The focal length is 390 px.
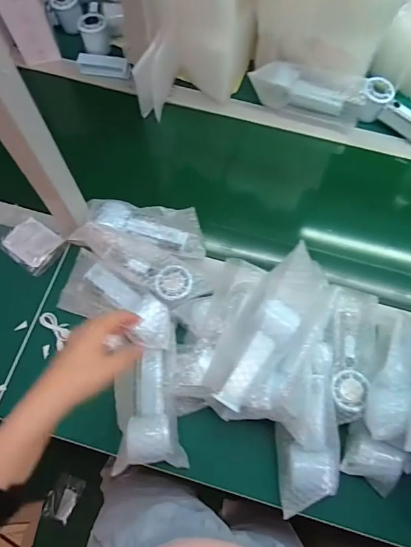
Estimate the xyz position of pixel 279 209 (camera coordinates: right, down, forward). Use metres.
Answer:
(0.203, -0.172, 1.078)

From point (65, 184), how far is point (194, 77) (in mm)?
380

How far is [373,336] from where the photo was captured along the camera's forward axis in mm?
586

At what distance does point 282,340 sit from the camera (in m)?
0.479

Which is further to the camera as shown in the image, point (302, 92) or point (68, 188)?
point (302, 92)

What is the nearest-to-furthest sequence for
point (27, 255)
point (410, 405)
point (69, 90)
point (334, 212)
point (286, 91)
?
1. point (410, 405)
2. point (27, 255)
3. point (286, 91)
4. point (69, 90)
5. point (334, 212)

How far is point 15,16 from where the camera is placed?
72.8cm

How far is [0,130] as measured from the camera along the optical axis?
0.436m

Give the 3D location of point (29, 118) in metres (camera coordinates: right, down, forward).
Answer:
(-0.193, -0.169, 0.446)

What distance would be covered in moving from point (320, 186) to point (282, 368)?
0.668m

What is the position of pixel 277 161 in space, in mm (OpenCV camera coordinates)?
(184, -281, 1011)

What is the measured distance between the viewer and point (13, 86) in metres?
0.407

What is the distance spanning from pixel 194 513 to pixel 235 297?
0.926 feet

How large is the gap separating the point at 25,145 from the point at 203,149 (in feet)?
1.934

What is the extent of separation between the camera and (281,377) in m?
0.477

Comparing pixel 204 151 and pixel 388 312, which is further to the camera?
pixel 204 151

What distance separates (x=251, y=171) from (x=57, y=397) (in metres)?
0.827

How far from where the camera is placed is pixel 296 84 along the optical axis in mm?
757

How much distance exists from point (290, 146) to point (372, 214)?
0.869ft

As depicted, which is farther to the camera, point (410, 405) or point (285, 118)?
point (285, 118)

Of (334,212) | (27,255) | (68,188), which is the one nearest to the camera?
(68,188)

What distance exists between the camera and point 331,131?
0.783 metres

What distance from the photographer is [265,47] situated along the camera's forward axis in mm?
742
